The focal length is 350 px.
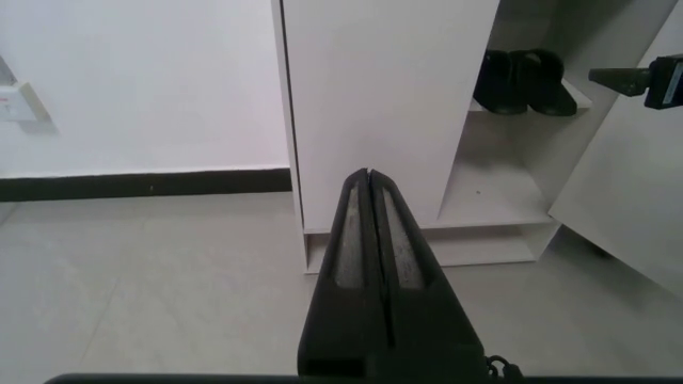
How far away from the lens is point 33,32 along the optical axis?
1.701 feet

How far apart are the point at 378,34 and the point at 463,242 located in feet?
1.46

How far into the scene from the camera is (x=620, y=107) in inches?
15.96

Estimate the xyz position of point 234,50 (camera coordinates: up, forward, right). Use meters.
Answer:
(0.231, 0.552, -0.165)

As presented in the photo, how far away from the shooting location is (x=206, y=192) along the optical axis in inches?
28.49

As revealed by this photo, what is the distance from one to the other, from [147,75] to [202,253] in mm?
318

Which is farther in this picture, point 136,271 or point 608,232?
point 136,271

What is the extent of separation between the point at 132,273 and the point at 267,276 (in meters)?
0.23

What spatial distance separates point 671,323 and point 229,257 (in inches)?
29.60

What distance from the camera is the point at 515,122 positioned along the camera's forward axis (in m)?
0.63

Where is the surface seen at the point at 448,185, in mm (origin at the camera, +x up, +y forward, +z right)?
(17, 583, 188)

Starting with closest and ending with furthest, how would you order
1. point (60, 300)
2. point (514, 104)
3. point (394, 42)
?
point (394, 42)
point (514, 104)
point (60, 300)

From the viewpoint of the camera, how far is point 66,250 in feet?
2.08

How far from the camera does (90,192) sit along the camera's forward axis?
70.1 cm

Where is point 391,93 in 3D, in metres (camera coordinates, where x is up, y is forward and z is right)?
(0.112, 0.380, 0.059)

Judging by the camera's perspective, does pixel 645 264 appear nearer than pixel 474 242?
Yes

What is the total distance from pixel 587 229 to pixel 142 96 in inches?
29.07

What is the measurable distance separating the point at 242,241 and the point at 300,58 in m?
0.41

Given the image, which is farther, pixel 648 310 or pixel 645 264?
pixel 648 310

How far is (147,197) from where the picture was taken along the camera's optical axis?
0.72 meters

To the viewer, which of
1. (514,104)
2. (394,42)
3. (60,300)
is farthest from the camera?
(60,300)

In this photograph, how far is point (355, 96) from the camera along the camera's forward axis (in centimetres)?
37.9

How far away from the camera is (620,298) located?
23.02 inches
